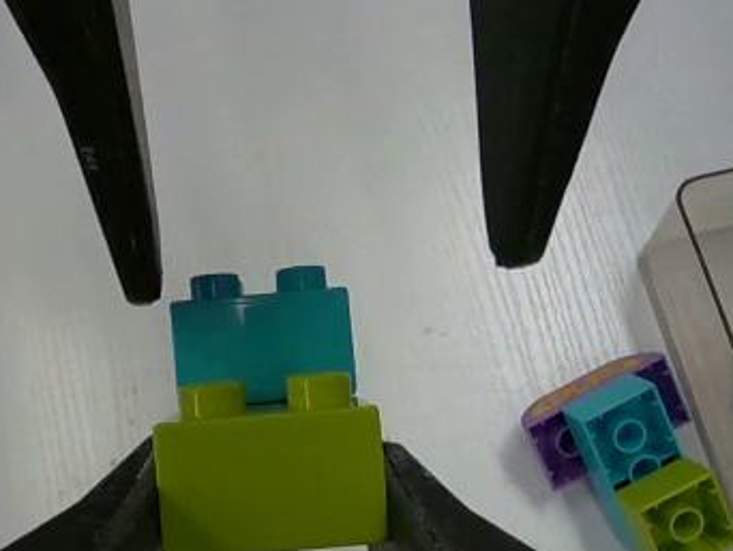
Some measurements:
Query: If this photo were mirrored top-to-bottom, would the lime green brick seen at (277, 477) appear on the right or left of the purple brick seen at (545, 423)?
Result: left
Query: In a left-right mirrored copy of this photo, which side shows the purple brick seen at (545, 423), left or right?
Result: left
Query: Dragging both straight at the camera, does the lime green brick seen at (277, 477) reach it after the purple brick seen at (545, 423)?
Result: no
